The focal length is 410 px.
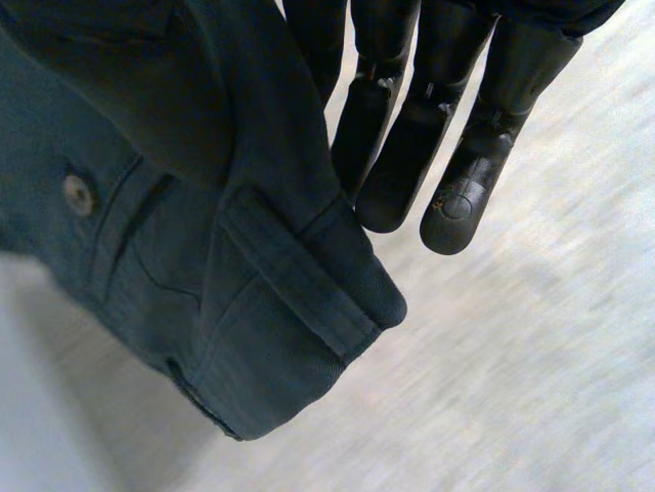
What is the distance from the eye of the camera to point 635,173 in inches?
20.87

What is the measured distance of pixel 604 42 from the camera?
58.4 cm

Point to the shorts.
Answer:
(206, 256)

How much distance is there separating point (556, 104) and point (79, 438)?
2.506ft

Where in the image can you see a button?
(76, 193)

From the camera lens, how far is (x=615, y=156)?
0.54 metres

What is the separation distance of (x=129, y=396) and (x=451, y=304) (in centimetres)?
41.8

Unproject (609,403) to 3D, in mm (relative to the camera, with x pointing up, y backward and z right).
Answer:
(-186, -461, 330)

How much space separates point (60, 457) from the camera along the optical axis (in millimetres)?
448

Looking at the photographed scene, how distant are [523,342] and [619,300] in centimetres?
13.1

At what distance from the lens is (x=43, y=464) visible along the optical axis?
1.395 feet

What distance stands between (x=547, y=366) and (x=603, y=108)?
1.203 ft

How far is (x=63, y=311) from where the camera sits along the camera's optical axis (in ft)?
1.75

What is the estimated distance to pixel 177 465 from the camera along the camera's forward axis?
47.6 centimetres

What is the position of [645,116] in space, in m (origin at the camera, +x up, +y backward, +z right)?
(0.174, -0.550, 0.443)

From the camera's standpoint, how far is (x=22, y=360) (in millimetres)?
495
